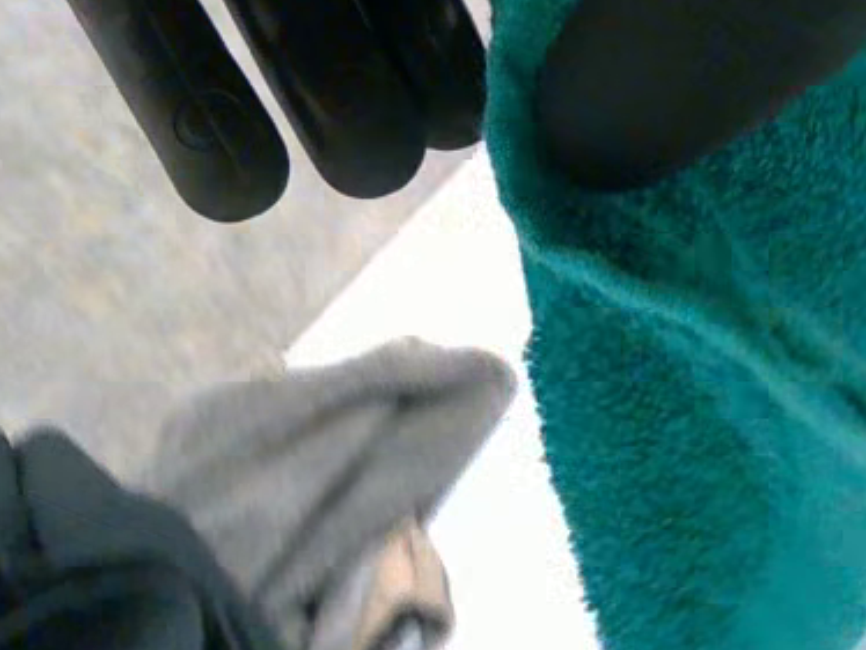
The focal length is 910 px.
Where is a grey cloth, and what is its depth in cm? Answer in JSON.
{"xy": [299, 468], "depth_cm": 42.6}
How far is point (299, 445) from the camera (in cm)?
43.8
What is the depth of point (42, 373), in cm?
68.0
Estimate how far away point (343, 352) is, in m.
0.677
